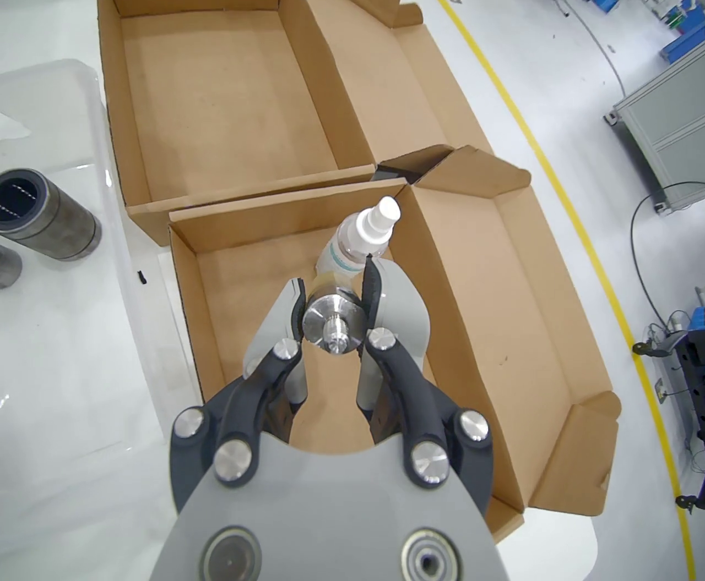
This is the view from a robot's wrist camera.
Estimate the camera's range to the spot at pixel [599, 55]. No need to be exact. 2329 millimetres
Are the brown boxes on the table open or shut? open
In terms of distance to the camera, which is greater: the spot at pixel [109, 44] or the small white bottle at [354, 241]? the spot at pixel [109, 44]
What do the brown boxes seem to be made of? cardboard
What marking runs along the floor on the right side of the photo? a yellow line
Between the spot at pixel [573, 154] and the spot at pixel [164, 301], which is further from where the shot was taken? the spot at pixel [573, 154]
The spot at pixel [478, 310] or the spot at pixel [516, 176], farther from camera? the spot at pixel [516, 176]
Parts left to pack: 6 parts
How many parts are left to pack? 6 parts
